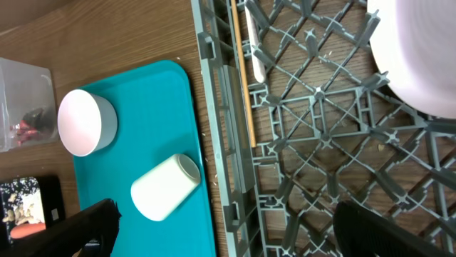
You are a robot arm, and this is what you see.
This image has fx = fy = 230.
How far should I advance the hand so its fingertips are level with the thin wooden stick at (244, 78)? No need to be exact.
24 cm

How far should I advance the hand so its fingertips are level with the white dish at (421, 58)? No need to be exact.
14 cm

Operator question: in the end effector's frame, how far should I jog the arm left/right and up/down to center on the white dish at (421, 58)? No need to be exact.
17 cm to the right / 4 cm up

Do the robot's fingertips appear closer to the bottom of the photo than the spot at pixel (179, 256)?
no

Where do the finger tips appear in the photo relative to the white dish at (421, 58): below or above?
below

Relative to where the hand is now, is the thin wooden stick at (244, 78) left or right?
right

